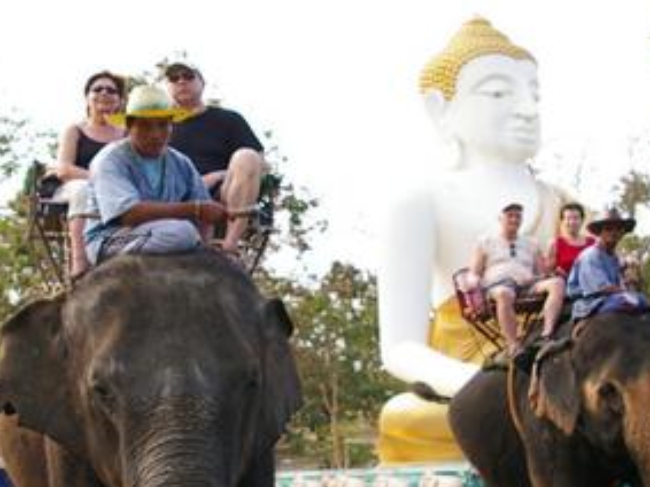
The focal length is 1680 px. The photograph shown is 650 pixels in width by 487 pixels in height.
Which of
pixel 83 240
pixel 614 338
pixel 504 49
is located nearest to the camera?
pixel 83 240

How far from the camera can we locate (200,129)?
748 cm

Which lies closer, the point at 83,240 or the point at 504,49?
the point at 83,240

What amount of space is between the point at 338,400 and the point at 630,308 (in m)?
18.8

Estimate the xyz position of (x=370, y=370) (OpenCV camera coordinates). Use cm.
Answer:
(76, 212, 2789)

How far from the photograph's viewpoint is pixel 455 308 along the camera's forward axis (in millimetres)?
16328

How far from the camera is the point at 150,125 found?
234 inches

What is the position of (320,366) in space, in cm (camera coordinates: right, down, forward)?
(-8, 200, 2730)

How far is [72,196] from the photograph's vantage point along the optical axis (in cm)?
668

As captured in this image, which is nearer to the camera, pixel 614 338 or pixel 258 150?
pixel 258 150

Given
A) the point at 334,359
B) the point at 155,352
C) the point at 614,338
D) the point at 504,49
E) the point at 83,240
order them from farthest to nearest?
the point at 334,359, the point at 504,49, the point at 614,338, the point at 83,240, the point at 155,352

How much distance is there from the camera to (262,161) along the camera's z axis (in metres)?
6.90

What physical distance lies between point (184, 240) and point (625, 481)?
4.38 m

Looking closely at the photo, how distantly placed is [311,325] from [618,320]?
18.6 metres

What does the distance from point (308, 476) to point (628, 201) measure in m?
10.3

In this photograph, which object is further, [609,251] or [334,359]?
[334,359]

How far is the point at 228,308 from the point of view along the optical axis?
5.26m

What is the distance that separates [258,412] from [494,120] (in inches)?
482

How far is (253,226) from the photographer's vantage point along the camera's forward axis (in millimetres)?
6754

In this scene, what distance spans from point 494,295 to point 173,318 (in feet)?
20.6

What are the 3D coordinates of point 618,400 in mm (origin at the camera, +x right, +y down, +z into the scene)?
(1500, 807, 8650)

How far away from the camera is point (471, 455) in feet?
35.7

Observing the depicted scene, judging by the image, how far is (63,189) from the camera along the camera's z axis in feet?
23.3
